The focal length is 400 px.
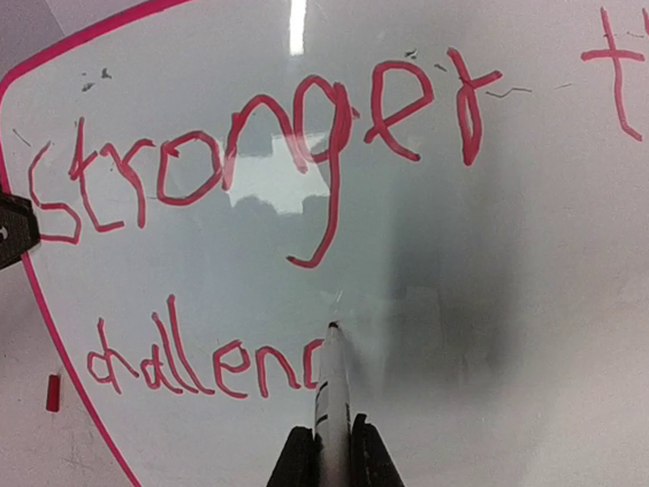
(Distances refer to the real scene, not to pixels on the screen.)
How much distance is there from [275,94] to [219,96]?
0.020m

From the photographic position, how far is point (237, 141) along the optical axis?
128mm

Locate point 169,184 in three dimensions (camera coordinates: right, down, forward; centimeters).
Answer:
(-5.6, -2.1, 13.6)

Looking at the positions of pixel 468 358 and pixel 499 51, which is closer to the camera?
pixel 499 51

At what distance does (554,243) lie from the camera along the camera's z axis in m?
0.126

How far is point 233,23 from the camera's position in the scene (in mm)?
116

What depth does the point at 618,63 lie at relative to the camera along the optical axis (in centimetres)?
10.3

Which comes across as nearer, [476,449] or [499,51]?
[499,51]

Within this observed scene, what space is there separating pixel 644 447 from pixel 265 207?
0.242 m

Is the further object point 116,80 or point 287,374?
point 287,374

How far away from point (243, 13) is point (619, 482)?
310mm

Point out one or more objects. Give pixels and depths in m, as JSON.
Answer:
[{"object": "white marker", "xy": [333, 381], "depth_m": 0.115}]

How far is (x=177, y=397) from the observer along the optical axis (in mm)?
168

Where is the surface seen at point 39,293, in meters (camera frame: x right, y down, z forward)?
(-0.142, 0.024, 0.161)

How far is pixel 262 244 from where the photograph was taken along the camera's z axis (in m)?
0.139

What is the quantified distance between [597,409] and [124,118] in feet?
0.792

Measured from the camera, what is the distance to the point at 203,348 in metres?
0.157

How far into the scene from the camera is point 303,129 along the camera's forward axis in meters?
0.125
